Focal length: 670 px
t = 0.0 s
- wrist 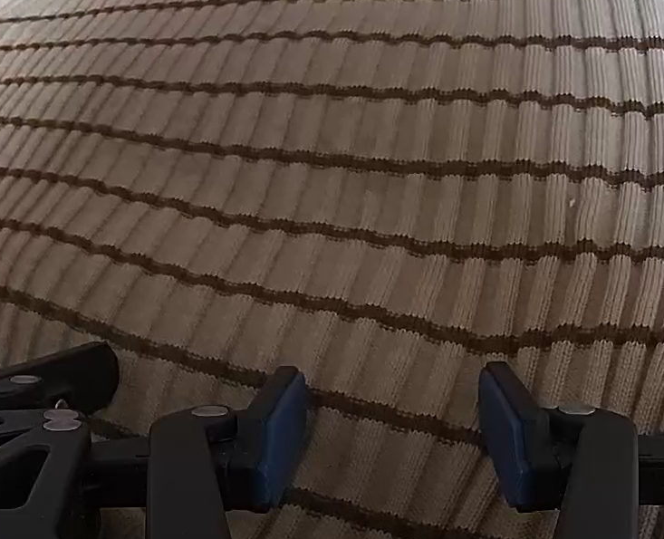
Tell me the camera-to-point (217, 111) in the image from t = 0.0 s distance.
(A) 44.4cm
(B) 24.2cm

B

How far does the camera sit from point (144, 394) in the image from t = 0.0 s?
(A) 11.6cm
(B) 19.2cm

B

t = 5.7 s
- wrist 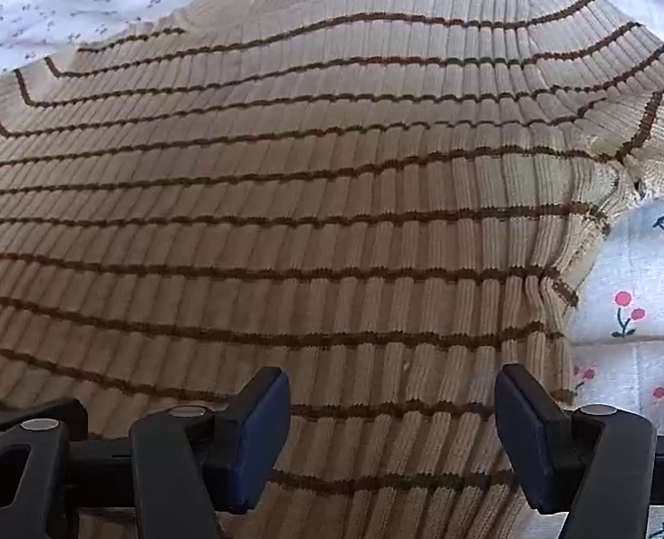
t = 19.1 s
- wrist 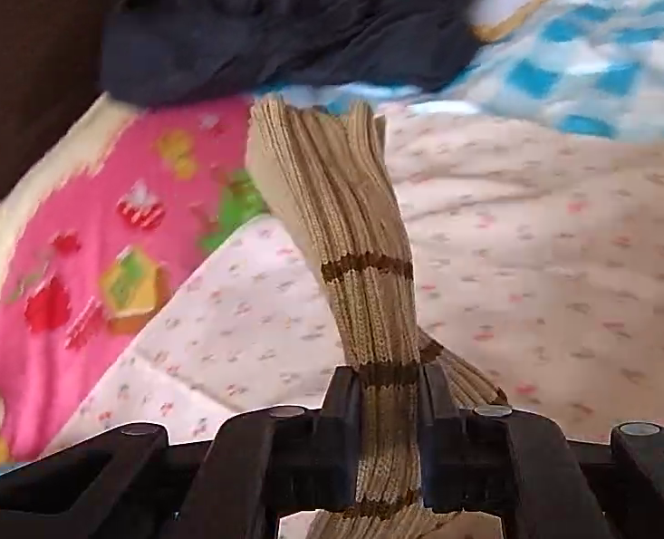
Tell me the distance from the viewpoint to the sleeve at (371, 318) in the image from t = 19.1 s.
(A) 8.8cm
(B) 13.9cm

B

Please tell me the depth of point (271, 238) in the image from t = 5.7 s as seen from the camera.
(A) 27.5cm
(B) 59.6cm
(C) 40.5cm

A

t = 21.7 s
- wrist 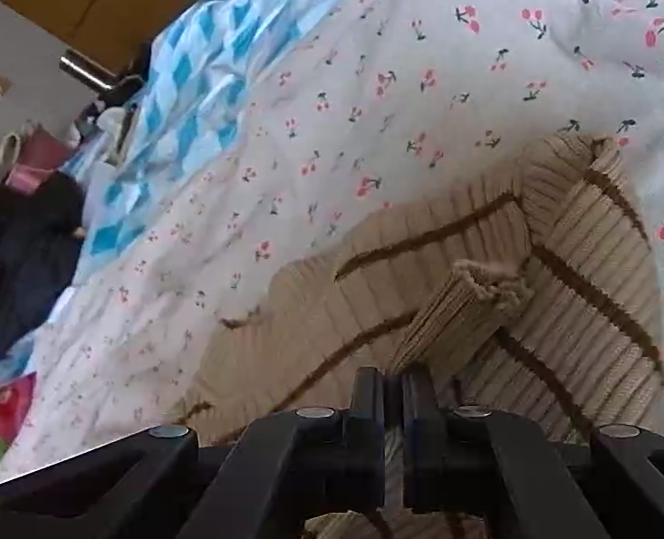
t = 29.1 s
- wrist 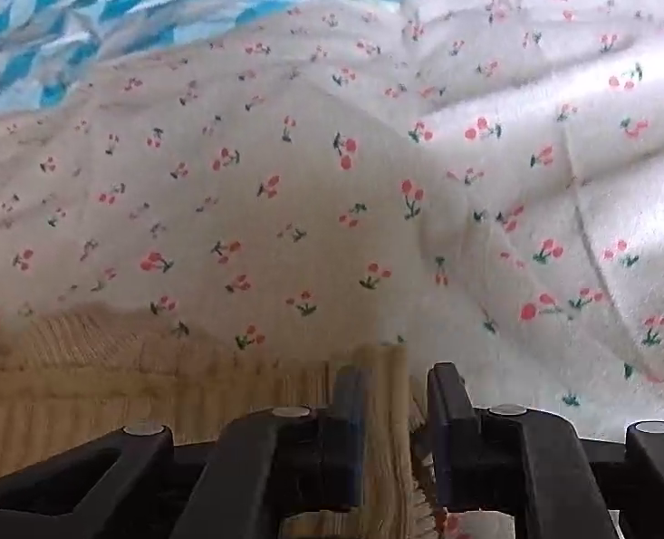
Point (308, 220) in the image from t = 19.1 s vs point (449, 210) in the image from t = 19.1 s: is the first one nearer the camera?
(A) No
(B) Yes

B

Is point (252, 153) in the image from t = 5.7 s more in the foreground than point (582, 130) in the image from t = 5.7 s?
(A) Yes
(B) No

B

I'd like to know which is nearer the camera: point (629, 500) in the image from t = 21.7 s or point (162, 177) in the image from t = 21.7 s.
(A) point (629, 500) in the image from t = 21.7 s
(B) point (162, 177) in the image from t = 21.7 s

A

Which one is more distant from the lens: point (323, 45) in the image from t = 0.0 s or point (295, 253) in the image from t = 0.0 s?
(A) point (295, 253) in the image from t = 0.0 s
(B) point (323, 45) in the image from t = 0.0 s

B

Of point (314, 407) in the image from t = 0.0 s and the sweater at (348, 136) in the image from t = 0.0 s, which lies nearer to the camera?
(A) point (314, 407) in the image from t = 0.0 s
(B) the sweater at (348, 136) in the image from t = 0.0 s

A

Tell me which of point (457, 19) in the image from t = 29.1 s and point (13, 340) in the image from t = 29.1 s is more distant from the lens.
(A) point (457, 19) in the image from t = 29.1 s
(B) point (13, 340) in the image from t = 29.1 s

A

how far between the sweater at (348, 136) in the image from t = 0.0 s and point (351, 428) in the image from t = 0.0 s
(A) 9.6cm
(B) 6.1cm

A

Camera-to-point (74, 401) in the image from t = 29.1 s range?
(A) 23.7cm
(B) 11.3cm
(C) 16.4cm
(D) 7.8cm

A

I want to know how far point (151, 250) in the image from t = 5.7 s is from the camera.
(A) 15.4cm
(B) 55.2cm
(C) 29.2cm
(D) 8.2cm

C

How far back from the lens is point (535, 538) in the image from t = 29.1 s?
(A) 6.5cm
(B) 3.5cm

A

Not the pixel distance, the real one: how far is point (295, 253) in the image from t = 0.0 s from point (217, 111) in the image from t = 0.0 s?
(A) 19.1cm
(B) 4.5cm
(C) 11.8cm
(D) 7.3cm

D

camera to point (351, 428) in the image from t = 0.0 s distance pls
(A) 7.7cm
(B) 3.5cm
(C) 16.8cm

C

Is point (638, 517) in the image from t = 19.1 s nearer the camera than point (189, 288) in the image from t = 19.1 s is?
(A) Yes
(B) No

A

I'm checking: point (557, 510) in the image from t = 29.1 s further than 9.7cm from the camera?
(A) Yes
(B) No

B

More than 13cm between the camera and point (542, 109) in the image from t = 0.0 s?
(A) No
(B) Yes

B

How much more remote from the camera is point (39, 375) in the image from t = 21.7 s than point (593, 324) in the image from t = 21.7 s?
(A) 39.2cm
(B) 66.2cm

B

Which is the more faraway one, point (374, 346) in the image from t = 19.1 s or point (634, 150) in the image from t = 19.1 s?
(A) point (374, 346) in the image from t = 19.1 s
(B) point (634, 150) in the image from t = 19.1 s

B

